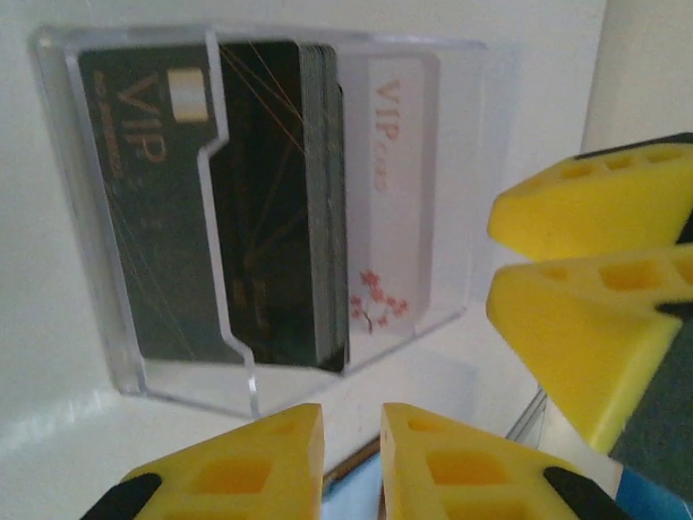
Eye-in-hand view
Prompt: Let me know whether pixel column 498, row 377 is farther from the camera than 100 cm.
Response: no

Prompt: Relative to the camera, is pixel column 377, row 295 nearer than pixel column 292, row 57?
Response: no

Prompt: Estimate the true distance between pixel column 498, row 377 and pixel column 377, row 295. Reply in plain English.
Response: The actual distance between pixel column 498, row 377 and pixel column 377, row 295 is close to 39.1 cm.

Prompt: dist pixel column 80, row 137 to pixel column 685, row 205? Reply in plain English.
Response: The real-world distance between pixel column 80, row 137 and pixel column 685, row 205 is approximately 17.0 cm.

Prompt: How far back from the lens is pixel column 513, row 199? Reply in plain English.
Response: The camera sees pixel column 513, row 199 at a depth of 14.4 cm.

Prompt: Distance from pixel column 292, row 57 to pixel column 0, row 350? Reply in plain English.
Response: Going straight from pixel column 0, row 350 to pixel column 292, row 57 covers 10.4 cm.

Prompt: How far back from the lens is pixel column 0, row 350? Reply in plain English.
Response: The depth of pixel column 0, row 350 is 11.3 cm.

